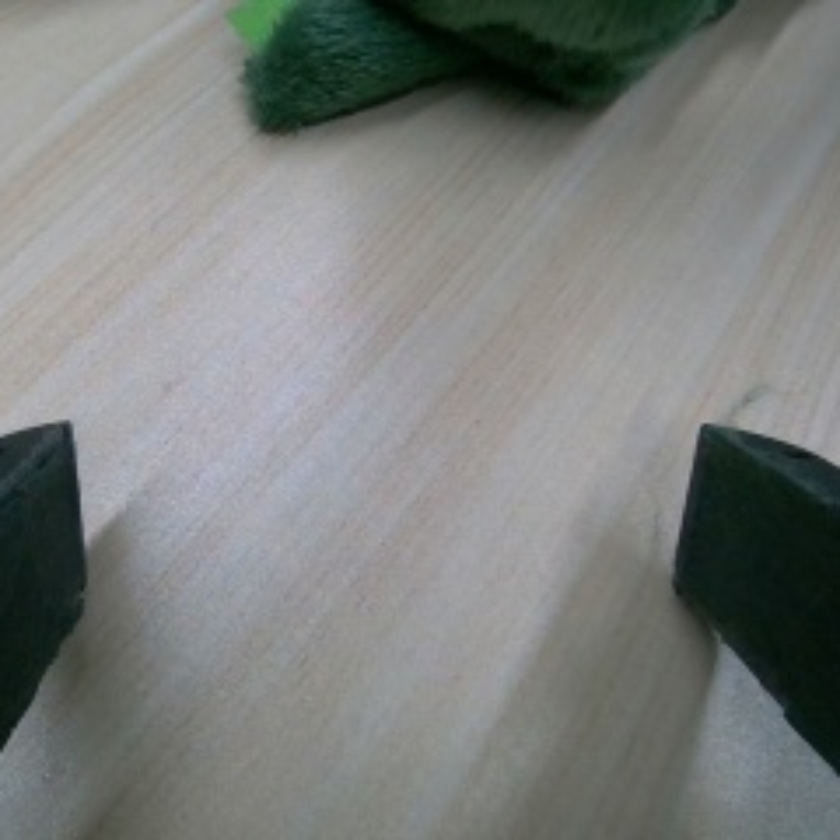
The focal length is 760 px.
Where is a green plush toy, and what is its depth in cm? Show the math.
Pixel: (348, 54)
Opposite edges: (250, 66), (652, 66)
Apparent size = 652 − 250 = 402 px
Physical size ≈ 7.6 cm
Depth = focal length × physical size / apparent size = 760 × 7.6 / 402 = 14.4 cm
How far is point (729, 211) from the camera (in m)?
0.134
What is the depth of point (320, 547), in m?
0.105
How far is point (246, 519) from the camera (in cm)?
10.7
